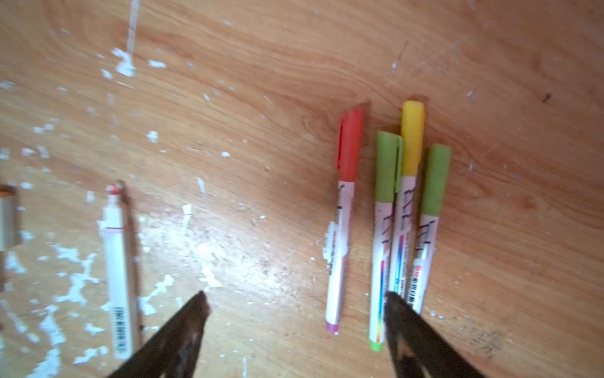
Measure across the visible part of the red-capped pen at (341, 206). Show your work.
Physical size ~ 14.1 cm
Opposite edges: (327, 329), (353, 109)
Apparent size = sqrt((353 - 327)**2 + (329 - 109)**2) = 222 px
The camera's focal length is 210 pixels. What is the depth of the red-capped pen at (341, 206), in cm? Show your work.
Depth = focal length * physical size / apparent size = 210 * 14.1 / 222 = 13.3 cm
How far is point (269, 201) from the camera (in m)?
0.146
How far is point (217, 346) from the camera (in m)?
0.163
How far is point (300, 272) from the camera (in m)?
0.152
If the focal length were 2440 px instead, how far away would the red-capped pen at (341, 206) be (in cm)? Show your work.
Depth = focal length * physical size / apparent size = 2440 * 14.1 / 222 = 155.0 cm
